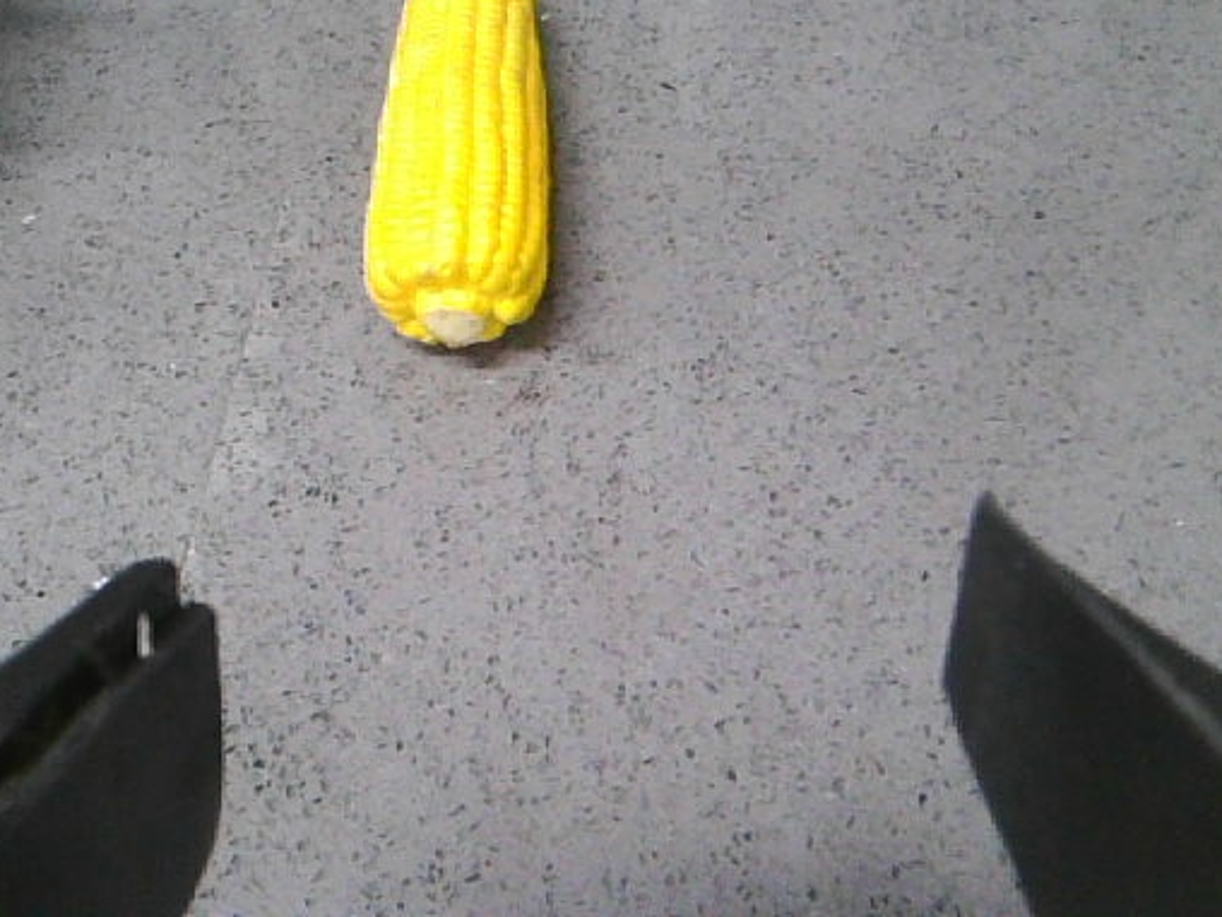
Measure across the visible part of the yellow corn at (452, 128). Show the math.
Physical size ≈ 4.9 cm
Edges: (378, 128), (547, 128)
Size in pixels = 547 - 378 = 169 px
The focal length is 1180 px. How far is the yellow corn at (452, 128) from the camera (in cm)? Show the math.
Distance from the camera = focal length × physical size / size in pixels = 1180 × 4.9 / 169 = 34.2 cm
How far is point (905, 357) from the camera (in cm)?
33.9
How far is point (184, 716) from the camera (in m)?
0.11
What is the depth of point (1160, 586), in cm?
29.5
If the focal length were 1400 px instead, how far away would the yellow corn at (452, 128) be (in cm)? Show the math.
Distance from the camera = focal length × physical size / size in pixels = 1400 × 4.9 / 169 = 40.6 cm
